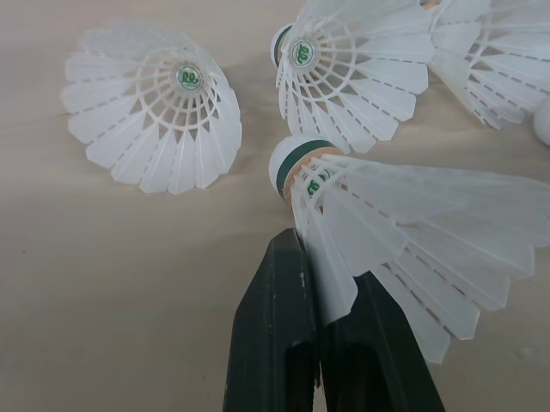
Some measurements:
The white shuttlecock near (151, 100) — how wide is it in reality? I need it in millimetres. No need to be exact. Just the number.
68
